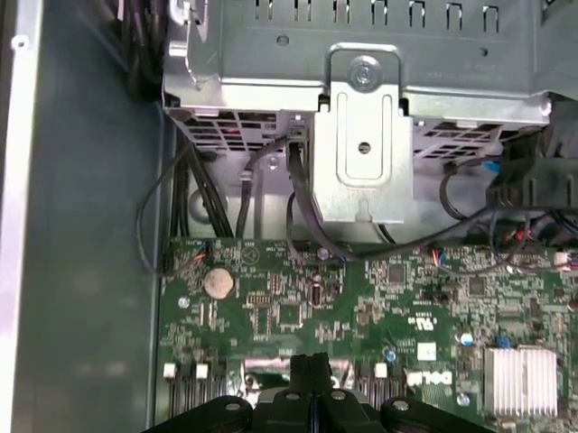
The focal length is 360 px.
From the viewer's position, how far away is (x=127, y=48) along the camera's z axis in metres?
0.16

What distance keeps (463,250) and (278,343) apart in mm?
146

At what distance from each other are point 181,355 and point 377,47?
0.22 meters

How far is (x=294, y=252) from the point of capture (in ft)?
0.81

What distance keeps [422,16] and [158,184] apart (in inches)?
6.73

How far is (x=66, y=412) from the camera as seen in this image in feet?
0.45

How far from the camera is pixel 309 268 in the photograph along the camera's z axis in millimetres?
249

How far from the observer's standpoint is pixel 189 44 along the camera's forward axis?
11.2 cm

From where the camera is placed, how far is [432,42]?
17.5 cm

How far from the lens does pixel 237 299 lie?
0.25 metres

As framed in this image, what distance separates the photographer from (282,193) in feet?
0.87

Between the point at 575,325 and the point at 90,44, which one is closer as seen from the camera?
the point at 90,44

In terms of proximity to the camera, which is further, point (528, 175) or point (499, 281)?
point (499, 281)

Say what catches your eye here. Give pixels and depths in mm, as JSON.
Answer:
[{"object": "green motherboard", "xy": [298, 307], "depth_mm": 247}]

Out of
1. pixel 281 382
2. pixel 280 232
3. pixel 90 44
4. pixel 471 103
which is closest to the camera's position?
pixel 90 44

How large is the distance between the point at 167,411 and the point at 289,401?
0.17 m

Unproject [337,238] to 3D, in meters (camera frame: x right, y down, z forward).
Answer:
(0.036, 0.013, 0.260)

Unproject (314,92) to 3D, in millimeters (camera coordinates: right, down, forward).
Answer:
(13, -62, 174)
